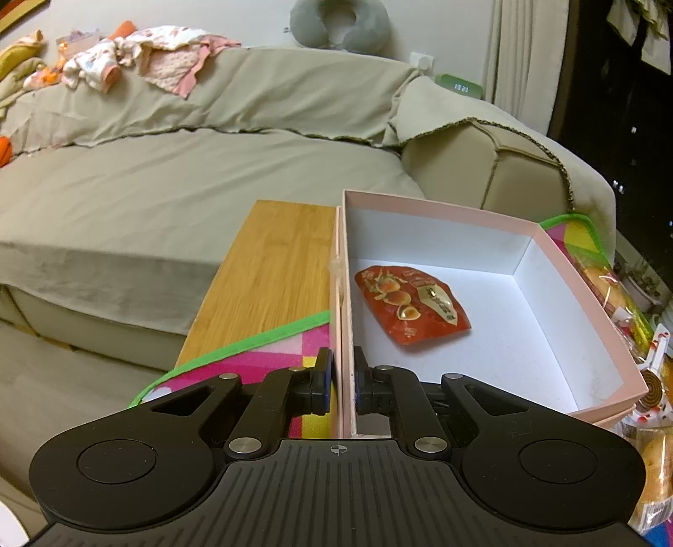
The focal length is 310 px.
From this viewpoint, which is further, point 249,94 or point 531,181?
point 249,94

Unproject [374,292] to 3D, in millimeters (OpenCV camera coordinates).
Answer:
(27, 11, 225)

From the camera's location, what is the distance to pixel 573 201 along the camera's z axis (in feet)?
1.133

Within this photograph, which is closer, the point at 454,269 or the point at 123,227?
the point at 454,269

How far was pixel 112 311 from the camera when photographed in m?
0.478

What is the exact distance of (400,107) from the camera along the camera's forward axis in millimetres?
719

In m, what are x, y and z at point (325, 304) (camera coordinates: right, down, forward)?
(-0.010, 0.022, 0.244)

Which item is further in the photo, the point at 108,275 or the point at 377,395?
the point at 108,275

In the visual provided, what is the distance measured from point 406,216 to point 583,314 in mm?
170

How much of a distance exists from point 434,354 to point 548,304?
4.86 inches

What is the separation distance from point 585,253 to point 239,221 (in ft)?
1.811

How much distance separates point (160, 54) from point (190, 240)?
77.1 cm

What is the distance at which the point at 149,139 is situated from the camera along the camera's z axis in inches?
28.95

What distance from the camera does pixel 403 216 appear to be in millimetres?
256

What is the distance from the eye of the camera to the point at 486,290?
0.269 metres

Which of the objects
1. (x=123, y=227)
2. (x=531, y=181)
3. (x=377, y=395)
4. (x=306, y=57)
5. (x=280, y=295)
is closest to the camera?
(x=377, y=395)

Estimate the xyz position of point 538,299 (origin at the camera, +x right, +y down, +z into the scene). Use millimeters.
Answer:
(183, 20, 245)

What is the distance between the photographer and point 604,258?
39.3cm

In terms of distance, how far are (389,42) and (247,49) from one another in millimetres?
498

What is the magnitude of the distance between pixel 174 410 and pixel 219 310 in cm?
16.6

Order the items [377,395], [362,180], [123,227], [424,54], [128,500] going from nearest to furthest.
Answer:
1. [128,500]
2. [377,395]
3. [123,227]
4. [362,180]
5. [424,54]

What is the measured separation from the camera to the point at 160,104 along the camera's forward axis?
30.25 inches

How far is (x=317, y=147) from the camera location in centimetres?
72.8
